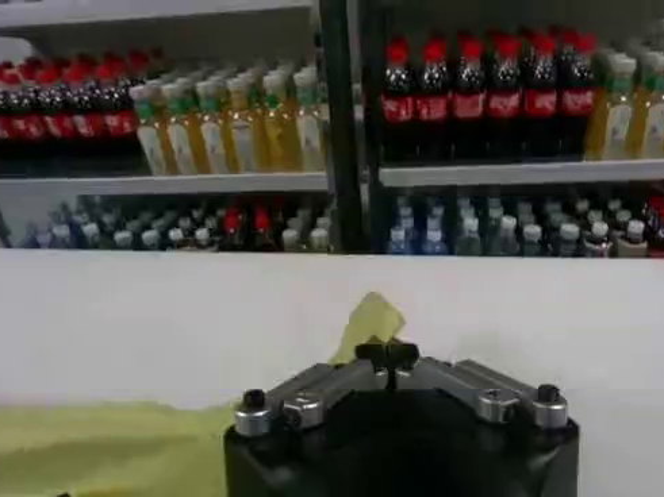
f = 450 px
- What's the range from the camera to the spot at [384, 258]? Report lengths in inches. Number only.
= 18.5
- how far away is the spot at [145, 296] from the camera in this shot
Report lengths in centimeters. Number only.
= 45.0
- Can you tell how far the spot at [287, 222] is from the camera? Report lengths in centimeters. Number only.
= 113.3
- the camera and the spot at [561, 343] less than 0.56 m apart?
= yes
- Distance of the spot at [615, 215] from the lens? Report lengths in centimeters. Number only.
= 96.3
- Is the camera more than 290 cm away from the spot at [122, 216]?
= no
